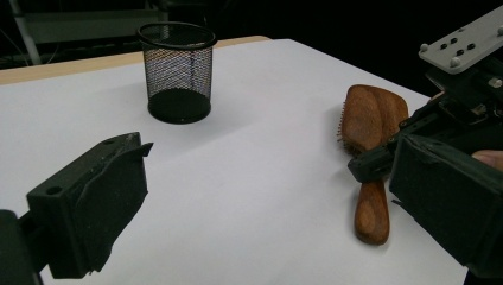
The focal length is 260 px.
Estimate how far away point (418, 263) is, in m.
0.219
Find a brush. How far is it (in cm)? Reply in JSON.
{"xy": [376, 109], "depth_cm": 32.6}
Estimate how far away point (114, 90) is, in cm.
36.2
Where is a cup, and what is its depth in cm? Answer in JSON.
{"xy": [180, 35], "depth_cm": 32.1}
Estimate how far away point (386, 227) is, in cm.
22.4
